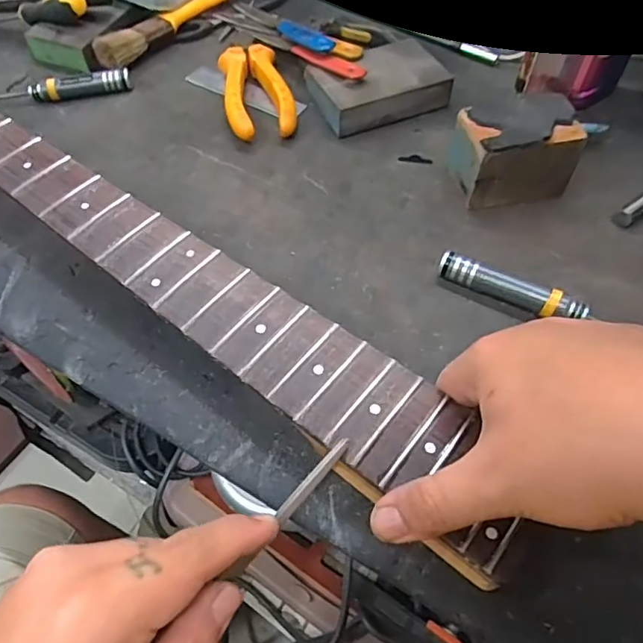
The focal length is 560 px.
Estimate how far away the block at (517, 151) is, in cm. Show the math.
Edge pixels: (448, 150), (583, 150)
True size ≈ 9.4 cm
Size in pixels = 583 - 448 = 135 px
Depth = focal length × true size / size in pixels = 560 × 9.4 / 135 = 39.0 cm
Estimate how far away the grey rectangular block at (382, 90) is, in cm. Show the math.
Edge pixels: (316, 105), (447, 68)
True size ≈ 11.4 cm
Size in pixels = √((447 - 316)² + (105 - 68)²) = 136 px
Depth = focal length × true size / size in pixels = 560 × 11.4 / 136 = 46.9 cm
